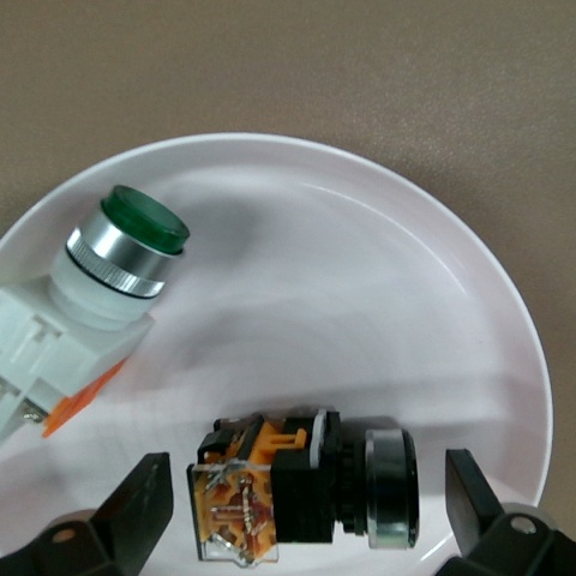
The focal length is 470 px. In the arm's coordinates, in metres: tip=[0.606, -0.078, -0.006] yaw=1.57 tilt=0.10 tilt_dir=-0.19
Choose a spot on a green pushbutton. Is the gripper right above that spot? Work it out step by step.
Green pushbutton: at (132, 210)
Going straight down, the gripper lands at: (308, 458)
Offset right in the picture: about -0.041 m
Offset up in the picture: about 0.088 m
Picture right, in the arm's axes = (cos(yaw), sin(yaw)) = (cos(1.57), sin(1.57)) = (0.001, 1.000)
Picture up, in the arm's axes = (-sin(yaw), cos(yaw)) = (-1.000, 0.001)
Move = offset right * picture right + offset up * picture up = -0.041 * (0.001, 1.000) + 0.088 * (-1.000, 0.001) = (-0.088, -0.041) m
Target = tip + move = (0.606, -0.078) + (-0.088, -0.041) = (0.518, -0.119) m
Distance to move = sqrt((-0.088)^2 + (-0.041)^2) = 0.097 m
Lined up (within 0.02 m)? 0.097 >= 0.02, so no
